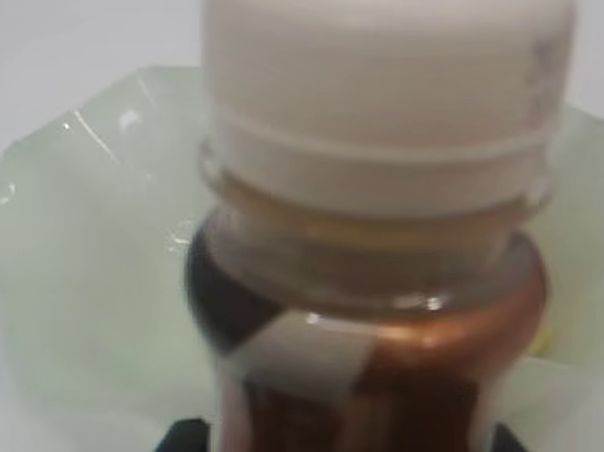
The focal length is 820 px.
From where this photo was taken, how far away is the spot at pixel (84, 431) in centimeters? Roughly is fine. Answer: Around 25cm.
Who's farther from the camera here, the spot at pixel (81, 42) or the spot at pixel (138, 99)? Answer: The spot at pixel (81, 42).
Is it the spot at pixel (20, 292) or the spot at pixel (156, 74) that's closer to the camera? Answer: The spot at pixel (20, 292).
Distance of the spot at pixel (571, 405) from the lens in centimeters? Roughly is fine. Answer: Around 25cm.
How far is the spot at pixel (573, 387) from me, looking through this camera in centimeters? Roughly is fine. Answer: Around 26cm.
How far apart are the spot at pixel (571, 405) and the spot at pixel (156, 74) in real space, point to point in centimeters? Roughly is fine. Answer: Around 19cm.
